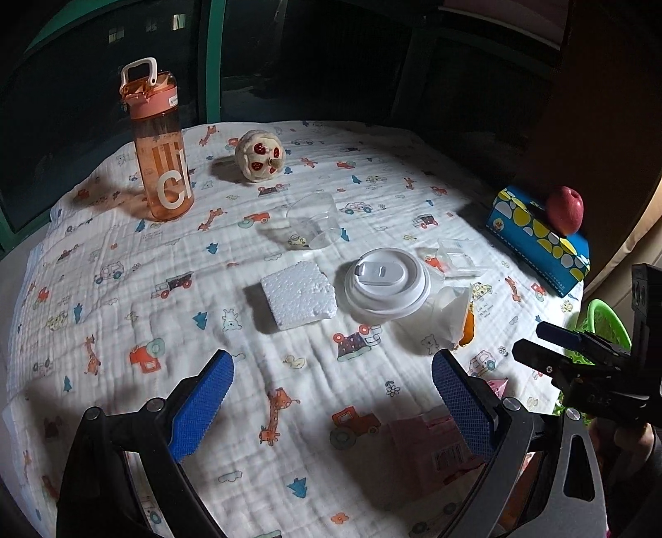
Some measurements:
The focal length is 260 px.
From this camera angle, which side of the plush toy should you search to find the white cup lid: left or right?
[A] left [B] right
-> B
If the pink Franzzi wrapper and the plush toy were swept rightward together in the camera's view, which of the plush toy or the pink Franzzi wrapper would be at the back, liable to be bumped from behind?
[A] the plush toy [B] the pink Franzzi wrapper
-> A
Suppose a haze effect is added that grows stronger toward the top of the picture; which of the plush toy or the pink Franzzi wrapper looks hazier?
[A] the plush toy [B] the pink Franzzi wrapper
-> A
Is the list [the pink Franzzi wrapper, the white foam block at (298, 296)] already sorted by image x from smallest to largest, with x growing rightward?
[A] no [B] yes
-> A
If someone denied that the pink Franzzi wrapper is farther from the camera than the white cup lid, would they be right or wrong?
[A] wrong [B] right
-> B
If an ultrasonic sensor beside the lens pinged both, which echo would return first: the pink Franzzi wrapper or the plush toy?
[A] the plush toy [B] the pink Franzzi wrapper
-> B
